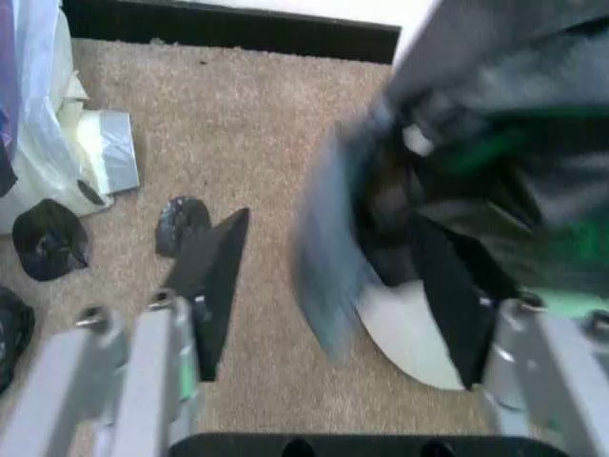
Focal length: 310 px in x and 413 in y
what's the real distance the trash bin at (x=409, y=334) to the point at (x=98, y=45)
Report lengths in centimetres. The vector from the trash bin at (x=409, y=334) to the point at (x=98, y=45) has a length of 52.3 cm.
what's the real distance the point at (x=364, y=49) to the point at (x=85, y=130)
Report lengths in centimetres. The vector from the point at (x=364, y=49) to the point at (x=85, y=130) has a length of 43.1 cm.
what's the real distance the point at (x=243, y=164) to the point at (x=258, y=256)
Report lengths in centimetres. The vector from the point at (x=243, y=164) to the point at (x=258, y=256) has a length of 10.7 cm.
